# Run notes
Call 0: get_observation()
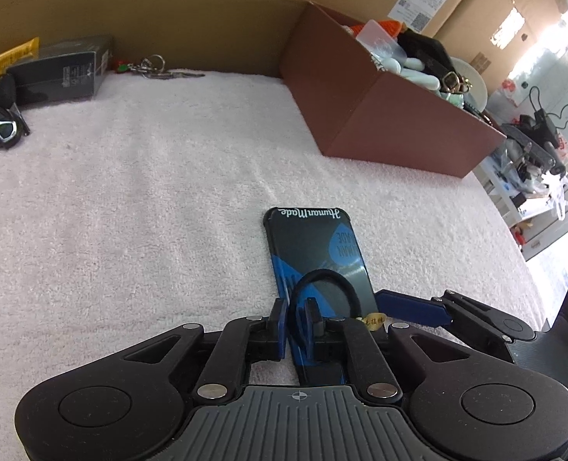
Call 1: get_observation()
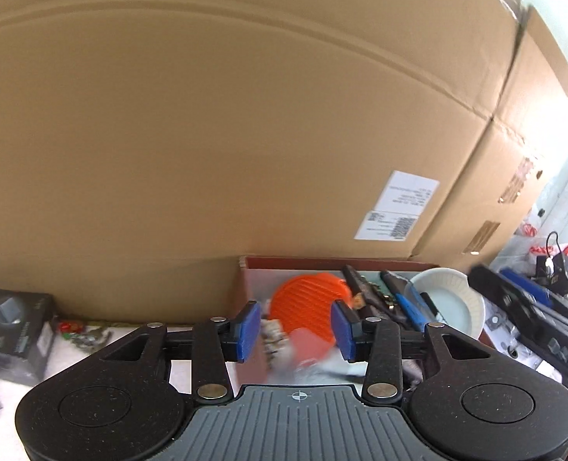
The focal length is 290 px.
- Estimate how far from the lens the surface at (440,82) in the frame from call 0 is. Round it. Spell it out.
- Twenty-two centimetres
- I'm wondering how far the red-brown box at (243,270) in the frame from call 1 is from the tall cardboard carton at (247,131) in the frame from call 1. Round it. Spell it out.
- Thirteen centimetres
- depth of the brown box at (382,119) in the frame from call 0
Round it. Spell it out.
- Twenty-four centimetres
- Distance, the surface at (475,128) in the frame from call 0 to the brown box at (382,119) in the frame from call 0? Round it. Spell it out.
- Fifteen centimetres
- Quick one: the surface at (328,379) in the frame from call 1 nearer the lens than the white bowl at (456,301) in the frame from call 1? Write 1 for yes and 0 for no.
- 1
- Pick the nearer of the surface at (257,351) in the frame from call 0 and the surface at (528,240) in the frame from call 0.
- The surface at (257,351) in the frame from call 0
